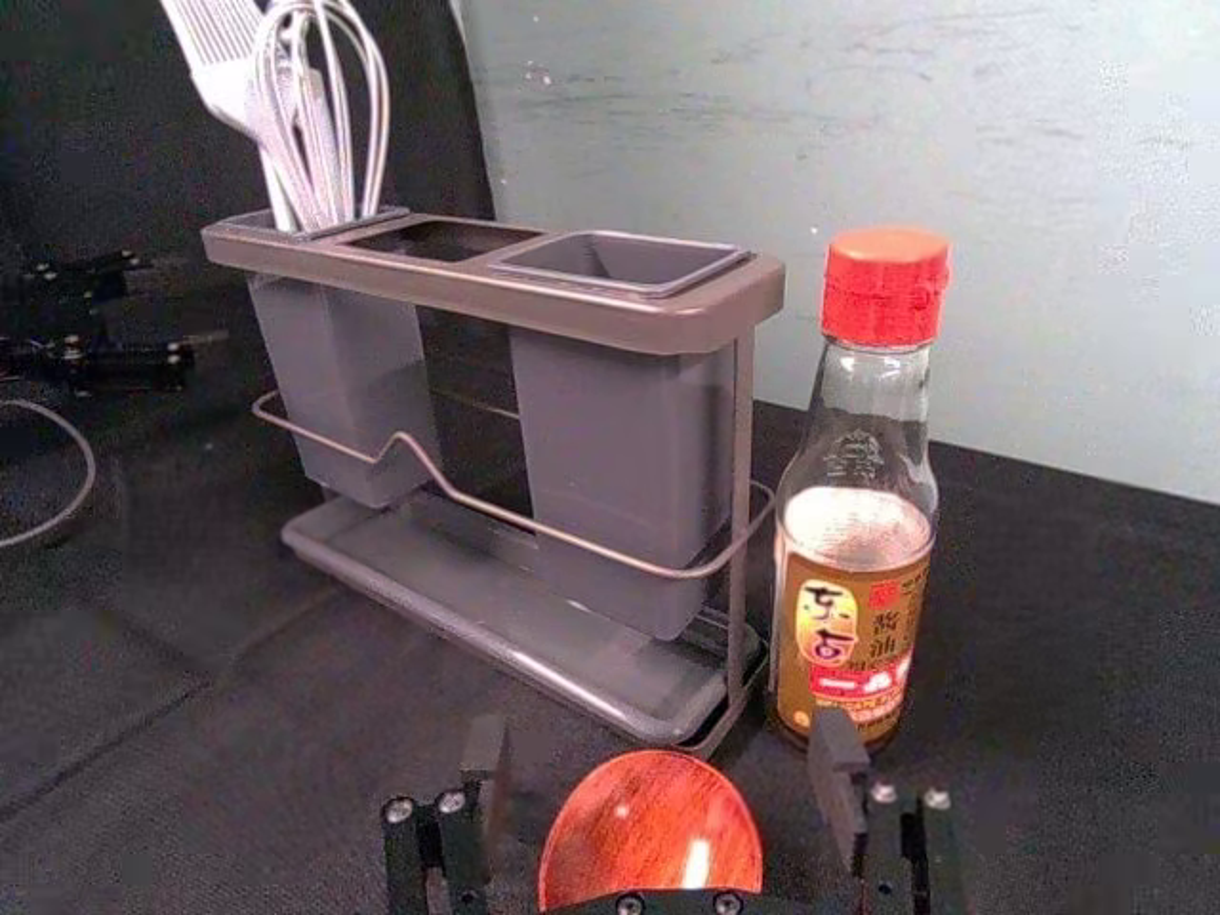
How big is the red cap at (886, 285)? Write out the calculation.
Real size ≈ 2.8 cm
Opposite edges: (827, 280), (942, 291)
Size in the image = √((942 − 827)² + (291 − 280)²) = 116 px
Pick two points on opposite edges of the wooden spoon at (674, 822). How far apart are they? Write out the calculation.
Real size ≈ 5.6 cm
Opposite edges: (550, 834), (752, 816)
Size in the image = √((752 − 550)² + (834 − 816)²) = 203 px
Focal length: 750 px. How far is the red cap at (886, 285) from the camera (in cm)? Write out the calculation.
Depth = focal length × real size ÷ size in the image = 750 × 2.8 ÷ 116 = 18.1 cm
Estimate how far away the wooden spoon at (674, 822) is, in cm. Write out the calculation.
Depth = focal length × real size ÷ size in the image = 750 × 5.6 ÷ 203 = 20.7 cm
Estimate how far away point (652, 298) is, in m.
0.187
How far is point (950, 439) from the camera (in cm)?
76.9
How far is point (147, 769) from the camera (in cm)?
26.9
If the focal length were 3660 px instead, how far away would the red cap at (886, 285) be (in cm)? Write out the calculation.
Depth = focal length × real size ÷ size in the image = 3660 × 2.8 ÷ 116 = 88.3 cm
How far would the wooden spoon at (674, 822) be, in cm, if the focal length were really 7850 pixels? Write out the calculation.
Depth = focal length × real size ÷ size in the image = 7850 × 5.6 ÷ 203 = 216.6 cm
